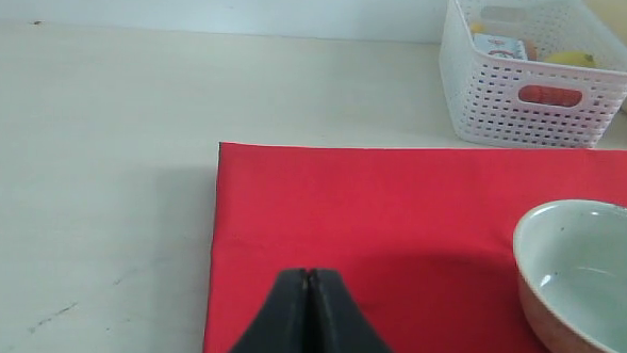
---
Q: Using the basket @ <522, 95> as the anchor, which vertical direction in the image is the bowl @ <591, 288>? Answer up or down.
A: Down
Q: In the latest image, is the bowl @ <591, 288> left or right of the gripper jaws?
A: Right
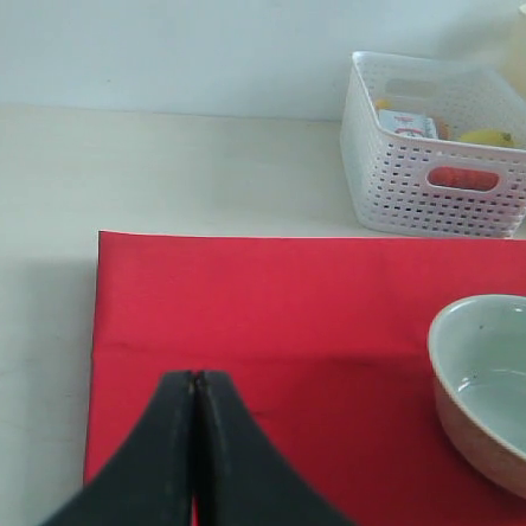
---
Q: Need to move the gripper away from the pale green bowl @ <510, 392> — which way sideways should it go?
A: Left
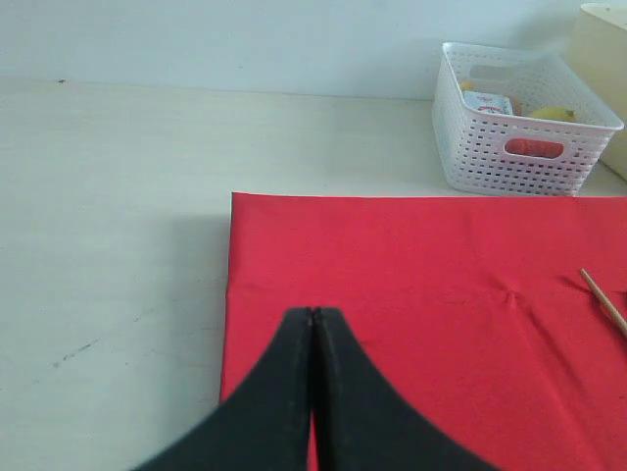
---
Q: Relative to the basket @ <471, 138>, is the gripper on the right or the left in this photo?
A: Left
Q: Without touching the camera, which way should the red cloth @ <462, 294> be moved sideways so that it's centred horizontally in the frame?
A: Left
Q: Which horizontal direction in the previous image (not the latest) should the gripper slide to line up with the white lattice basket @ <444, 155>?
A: Right
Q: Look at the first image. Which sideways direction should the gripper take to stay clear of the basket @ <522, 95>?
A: Left
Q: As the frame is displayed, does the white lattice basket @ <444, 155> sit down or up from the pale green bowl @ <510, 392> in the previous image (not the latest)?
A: Up
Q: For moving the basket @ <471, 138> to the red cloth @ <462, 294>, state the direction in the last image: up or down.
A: Down
